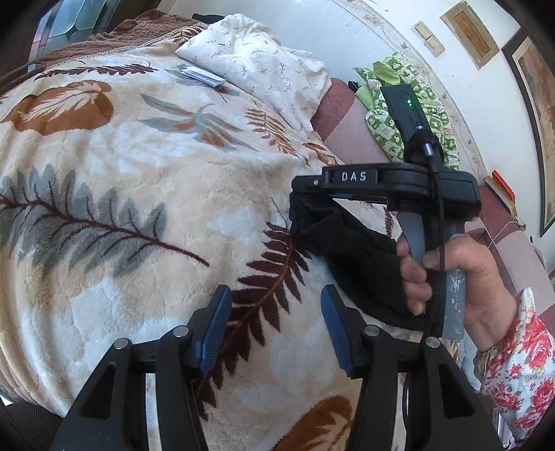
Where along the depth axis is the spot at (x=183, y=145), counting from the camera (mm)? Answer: 162 millimetres
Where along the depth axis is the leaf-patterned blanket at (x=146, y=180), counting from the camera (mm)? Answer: 136 millimetres
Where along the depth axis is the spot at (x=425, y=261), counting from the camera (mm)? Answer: 130 millimetres
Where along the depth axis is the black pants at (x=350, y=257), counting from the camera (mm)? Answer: 207 millimetres
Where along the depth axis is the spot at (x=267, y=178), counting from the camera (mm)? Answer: 240 millimetres
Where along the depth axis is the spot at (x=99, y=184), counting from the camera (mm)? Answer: 108 millimetres
